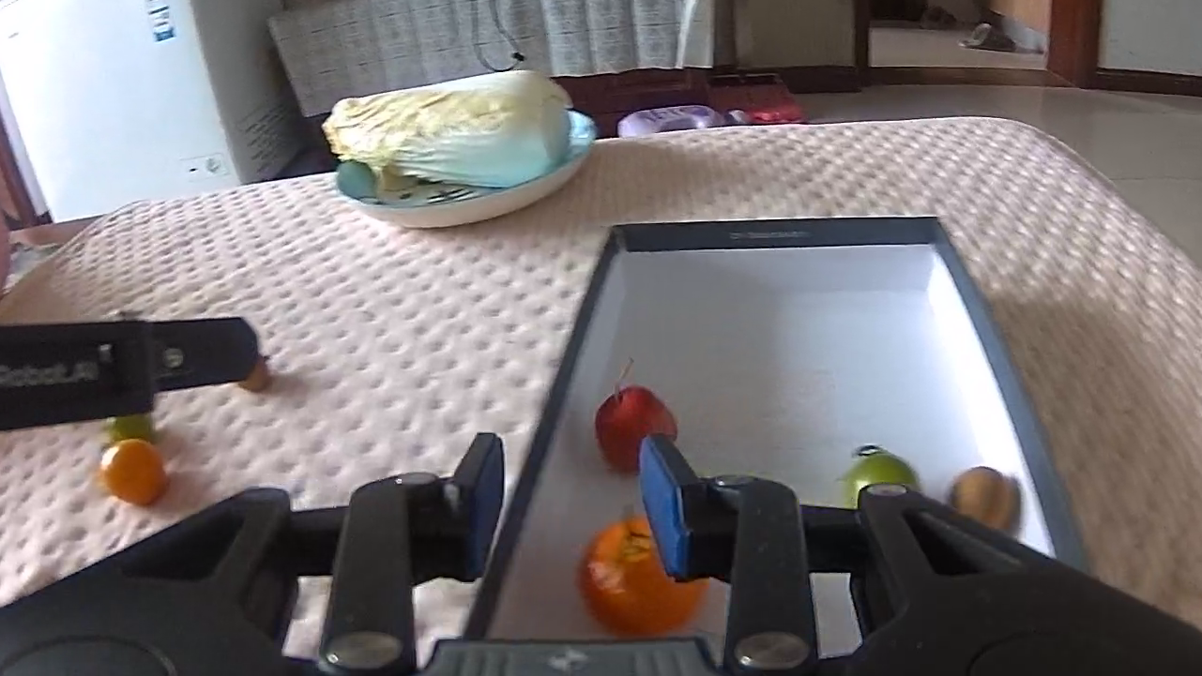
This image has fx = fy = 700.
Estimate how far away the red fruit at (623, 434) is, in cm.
26.2
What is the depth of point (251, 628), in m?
0.055
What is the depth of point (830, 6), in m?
1.944
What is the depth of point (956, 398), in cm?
26.0
